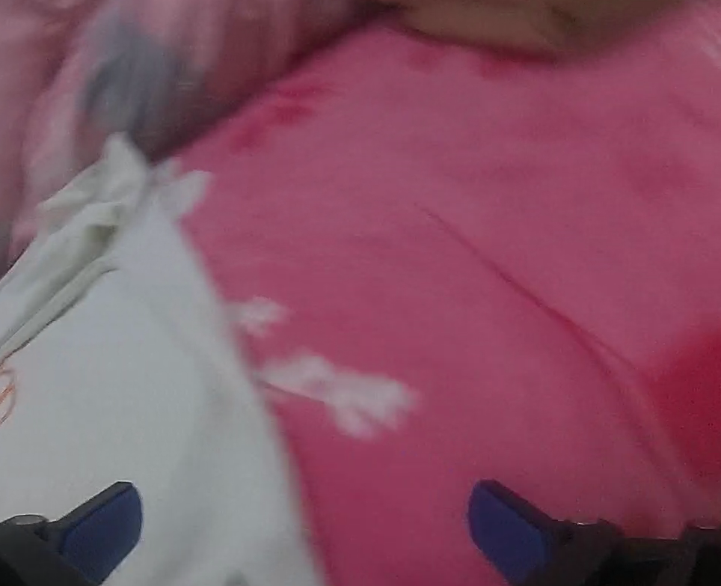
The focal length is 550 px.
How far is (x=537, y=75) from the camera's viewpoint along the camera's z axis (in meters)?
0.331

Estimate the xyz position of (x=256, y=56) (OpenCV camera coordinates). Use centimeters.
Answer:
(-10.3, -25.1, 54.6)

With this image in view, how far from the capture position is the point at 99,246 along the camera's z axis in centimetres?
41.2

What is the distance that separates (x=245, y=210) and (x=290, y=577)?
27.1 centimetres

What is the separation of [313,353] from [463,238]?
0.081 m

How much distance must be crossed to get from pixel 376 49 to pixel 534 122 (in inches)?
11.49

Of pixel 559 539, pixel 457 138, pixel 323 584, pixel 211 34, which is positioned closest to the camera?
pixel 559 539

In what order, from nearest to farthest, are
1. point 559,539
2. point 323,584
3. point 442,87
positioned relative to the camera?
1. point 559,539
2. point 323,584
3. point 442,87

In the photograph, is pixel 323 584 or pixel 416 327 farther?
pixel 416 327

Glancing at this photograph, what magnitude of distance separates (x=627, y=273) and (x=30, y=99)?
2.263 feet

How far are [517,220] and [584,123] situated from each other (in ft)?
0.271

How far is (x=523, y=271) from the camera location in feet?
0.683

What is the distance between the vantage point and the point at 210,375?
242mm

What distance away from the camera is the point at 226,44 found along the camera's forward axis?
20.63 inches

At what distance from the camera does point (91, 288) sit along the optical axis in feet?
1.291

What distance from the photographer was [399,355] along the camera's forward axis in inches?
8.10

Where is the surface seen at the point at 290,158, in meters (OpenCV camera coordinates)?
(-0.051, -0.103, 0.415)

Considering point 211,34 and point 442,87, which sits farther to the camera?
point 211,34

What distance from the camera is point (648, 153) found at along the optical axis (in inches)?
8.76

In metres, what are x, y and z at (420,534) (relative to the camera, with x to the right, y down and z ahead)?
(0.018, 0.069, 0.150)

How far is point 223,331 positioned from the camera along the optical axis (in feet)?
0.878

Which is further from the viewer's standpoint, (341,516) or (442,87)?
(442,87)

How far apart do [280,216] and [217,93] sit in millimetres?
277
